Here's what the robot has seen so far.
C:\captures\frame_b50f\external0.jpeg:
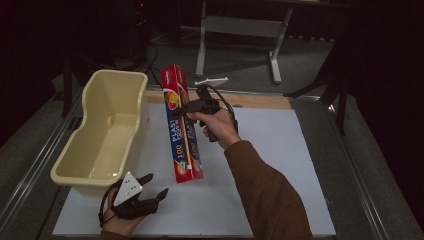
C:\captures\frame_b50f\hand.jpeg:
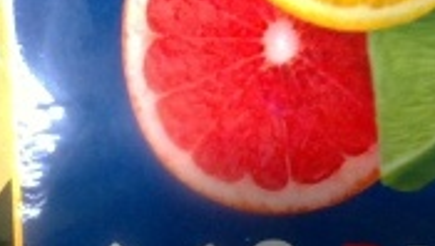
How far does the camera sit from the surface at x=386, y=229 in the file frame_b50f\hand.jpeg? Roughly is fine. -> about 7 centimeters
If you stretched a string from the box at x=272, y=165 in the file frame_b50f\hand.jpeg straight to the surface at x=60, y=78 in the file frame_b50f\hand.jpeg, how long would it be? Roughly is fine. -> about 3 centimeters
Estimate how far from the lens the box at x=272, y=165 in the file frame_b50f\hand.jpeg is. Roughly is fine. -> about 7 centimeters
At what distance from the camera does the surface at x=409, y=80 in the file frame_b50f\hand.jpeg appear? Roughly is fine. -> about 6 centimeters
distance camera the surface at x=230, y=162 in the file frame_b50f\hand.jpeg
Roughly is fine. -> about 6 centimeters
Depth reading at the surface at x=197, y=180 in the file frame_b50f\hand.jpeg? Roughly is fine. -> about 6 centimeters
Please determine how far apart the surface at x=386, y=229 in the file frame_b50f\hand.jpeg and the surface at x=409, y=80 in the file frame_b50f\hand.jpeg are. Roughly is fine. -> about 2 centimeters
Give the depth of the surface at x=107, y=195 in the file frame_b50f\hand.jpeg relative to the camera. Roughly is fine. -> about 6 centimeters
